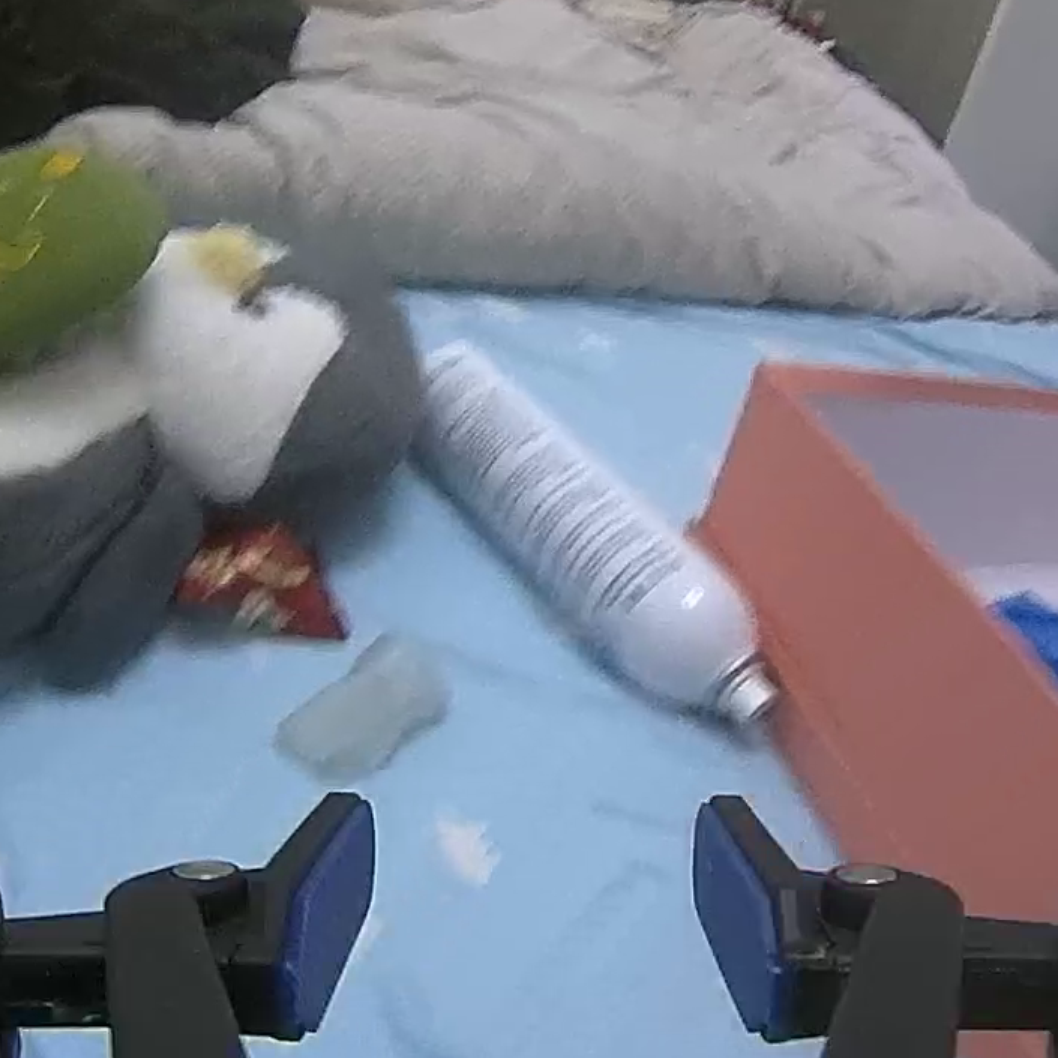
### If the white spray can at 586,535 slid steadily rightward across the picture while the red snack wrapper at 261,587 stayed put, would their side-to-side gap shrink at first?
no

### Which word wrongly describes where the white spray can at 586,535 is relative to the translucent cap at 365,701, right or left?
left

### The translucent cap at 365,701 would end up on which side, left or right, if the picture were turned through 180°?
right

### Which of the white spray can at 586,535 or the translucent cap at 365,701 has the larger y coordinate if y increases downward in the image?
the translucent cap

